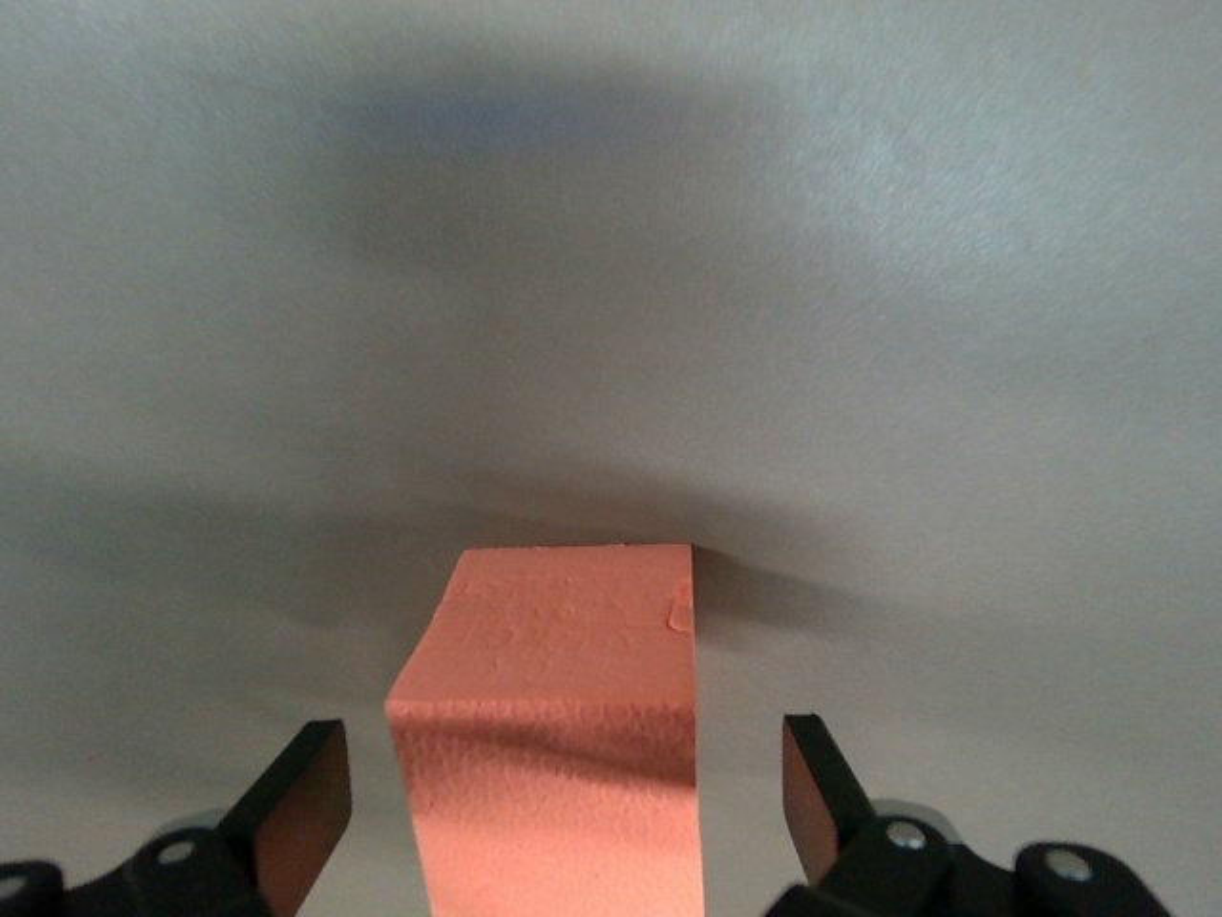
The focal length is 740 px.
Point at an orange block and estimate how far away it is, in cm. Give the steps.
Location: (556, 734)
Edges: (395, 739), (696, 729)
Size in the image = √((696 - 395)² + (739 - 729)²) = 301 px
True size ≈ 5.8 cm
Distance from the camera = focal length × true size / size in the image = 740 × 5.8 / 301 = 14.3 cm
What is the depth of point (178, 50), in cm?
15.7
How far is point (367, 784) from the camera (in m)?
0.231
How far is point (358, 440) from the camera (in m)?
0.187
